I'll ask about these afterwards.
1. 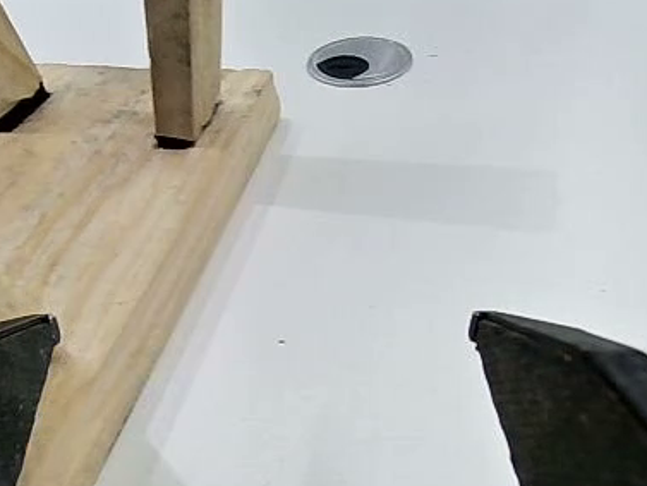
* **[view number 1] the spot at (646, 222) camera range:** 21.7 cm
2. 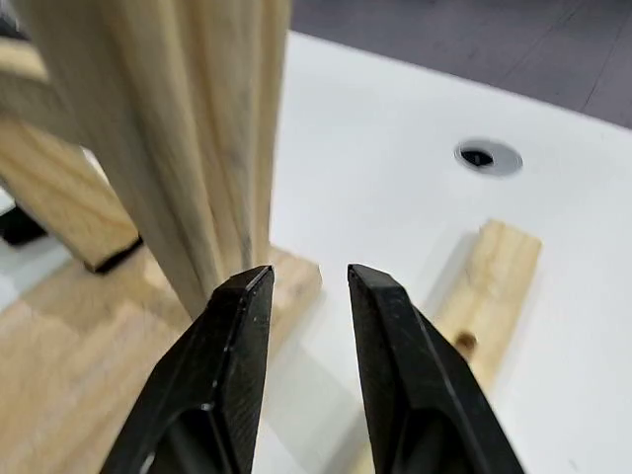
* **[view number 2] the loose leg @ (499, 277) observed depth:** 17.6 cm
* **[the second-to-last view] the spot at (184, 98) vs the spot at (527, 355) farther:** the spot at (184, 98)
